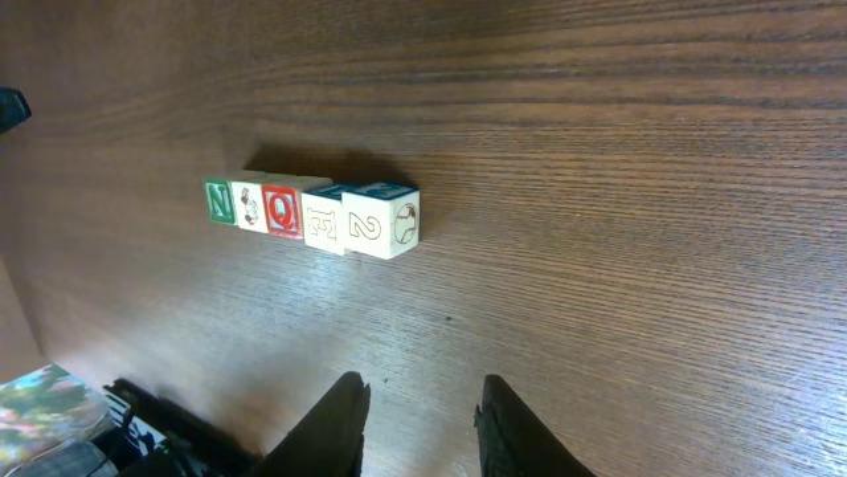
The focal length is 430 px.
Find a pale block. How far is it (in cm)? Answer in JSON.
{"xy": [380, 204], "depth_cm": 20.6}
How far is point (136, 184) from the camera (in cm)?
39.9
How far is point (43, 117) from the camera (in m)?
0.47
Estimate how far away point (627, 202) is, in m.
0.17
